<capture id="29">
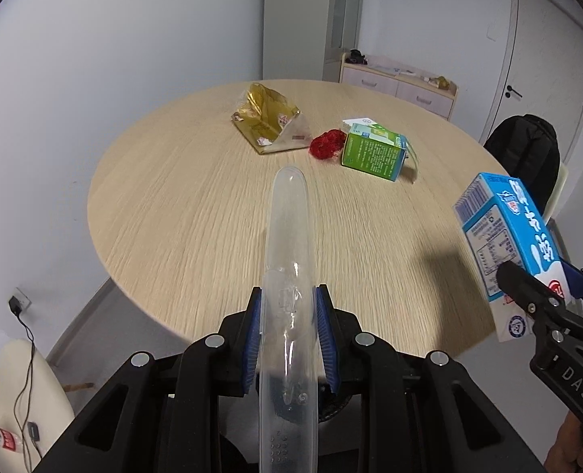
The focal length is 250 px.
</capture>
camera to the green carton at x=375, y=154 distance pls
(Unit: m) Approx. 0.280 metres
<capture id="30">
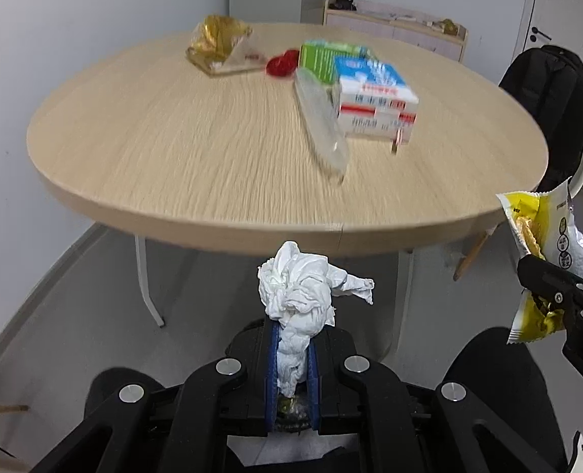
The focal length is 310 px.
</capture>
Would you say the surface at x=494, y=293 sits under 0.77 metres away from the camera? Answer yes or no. No
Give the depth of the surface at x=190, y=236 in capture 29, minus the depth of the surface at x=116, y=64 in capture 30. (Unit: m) -0.227 metres
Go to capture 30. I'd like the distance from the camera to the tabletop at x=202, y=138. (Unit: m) Approx. 0.232 metres
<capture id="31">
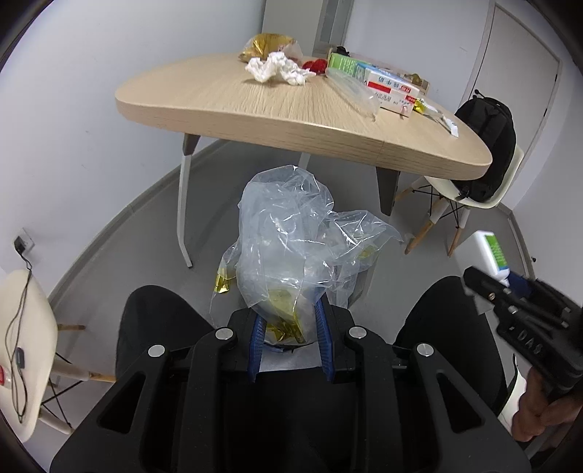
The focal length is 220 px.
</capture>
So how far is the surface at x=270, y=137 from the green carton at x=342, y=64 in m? Approx. 0.262 metres
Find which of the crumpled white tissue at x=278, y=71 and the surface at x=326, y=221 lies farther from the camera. The crumpled white tissue at x=278, y=71
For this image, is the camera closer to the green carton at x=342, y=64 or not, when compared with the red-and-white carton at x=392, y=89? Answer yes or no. No
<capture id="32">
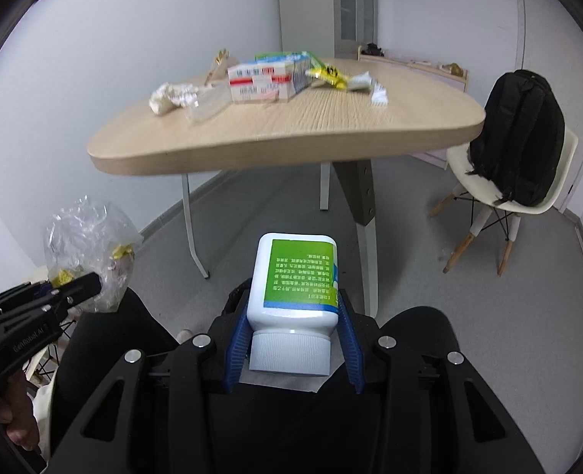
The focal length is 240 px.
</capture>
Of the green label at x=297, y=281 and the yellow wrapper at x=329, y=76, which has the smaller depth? The green label
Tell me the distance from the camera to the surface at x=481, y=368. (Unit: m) Approx. 0.567 metres
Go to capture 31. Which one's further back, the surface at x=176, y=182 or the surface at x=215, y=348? The surface at x=176, y=182
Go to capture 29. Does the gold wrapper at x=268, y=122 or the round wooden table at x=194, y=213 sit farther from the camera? The gold wrapper
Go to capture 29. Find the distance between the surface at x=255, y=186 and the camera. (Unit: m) Approx. 0.268 metres
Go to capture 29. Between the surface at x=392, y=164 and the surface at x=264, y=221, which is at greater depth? The surface at x=392, y=164
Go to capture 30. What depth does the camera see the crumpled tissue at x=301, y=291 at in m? Approx. 0.105 metres
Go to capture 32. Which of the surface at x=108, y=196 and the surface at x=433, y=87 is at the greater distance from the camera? The surface at x=108, y=196
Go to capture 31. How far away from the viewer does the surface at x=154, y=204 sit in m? Approx. 1.045 metres
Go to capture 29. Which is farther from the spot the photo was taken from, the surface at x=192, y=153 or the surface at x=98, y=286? The surface at x=98, y=286
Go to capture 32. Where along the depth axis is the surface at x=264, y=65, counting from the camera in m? Approx. 0.184 metres
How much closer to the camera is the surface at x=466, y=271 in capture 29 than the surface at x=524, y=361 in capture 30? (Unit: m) 0.088 metres
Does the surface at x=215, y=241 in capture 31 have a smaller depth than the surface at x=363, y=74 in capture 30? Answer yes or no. No
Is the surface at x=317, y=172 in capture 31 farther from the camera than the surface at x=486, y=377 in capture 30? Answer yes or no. Yes
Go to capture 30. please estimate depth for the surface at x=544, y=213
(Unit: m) Approx. 0.140 metres
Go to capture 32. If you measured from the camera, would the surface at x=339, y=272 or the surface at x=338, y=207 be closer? The surface at x=339, y=272
